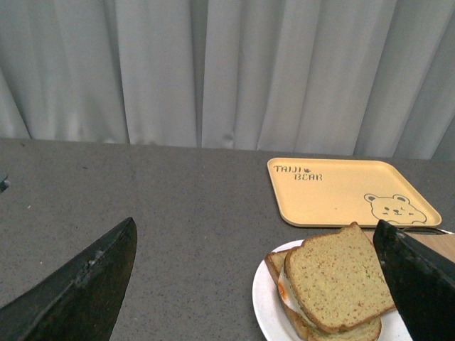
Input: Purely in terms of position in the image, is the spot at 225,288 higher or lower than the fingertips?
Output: In the image, the spot at 225,288 appears lower than the fingertips.
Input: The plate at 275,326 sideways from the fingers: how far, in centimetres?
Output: Something like 4.8 centimetres to the right.
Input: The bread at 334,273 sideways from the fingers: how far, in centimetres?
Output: Something like 12.2 centimetres to the right.
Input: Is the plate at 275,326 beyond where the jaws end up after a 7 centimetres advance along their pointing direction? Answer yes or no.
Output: Yes
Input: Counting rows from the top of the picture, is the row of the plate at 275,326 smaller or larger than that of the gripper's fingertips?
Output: The row number is larger for the plate at 275,326.
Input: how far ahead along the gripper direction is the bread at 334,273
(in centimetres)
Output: Still 16.0 centimetres.
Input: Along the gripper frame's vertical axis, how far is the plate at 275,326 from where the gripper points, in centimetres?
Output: Shift 24.7 centimetres down.
